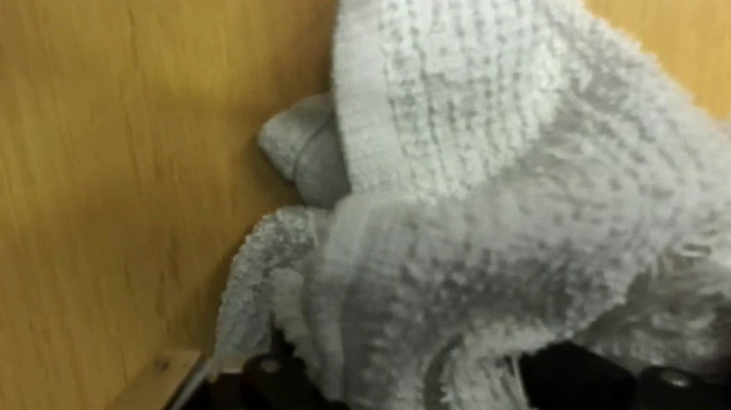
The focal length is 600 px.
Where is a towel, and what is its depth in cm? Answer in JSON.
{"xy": [539, 211], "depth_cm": 11.9}
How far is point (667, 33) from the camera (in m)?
0.15
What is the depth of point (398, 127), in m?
0.13
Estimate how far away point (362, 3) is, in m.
0.13
